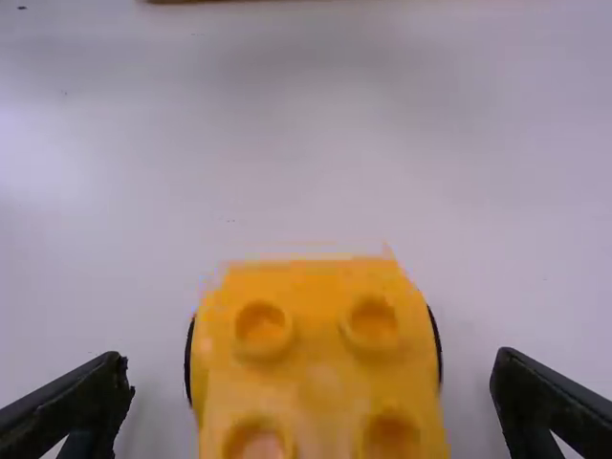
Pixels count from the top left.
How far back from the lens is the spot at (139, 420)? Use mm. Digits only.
106
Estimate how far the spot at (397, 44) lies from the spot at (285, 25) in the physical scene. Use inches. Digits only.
3
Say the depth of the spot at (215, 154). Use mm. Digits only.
183
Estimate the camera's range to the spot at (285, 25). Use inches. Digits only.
11
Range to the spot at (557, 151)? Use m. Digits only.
0.18
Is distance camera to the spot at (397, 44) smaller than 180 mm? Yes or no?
no
